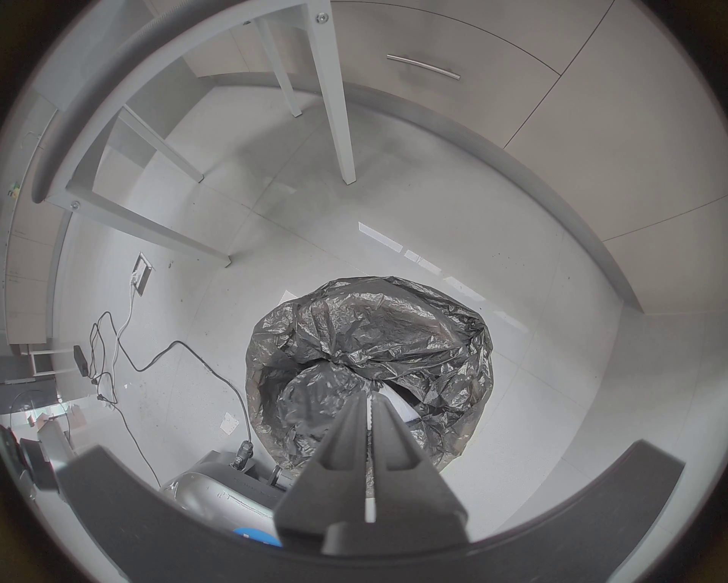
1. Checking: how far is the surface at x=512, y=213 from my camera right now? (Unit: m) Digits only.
0.434
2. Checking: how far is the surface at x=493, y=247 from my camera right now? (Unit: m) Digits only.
0.428
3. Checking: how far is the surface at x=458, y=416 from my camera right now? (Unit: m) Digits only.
0.161
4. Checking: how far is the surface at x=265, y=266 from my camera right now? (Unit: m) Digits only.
0.433
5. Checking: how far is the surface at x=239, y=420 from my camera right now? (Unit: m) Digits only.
0.402
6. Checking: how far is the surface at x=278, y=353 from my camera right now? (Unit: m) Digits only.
0.170
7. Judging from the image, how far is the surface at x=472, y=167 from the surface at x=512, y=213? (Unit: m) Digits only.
0.167
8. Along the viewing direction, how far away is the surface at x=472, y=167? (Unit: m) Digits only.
0.446
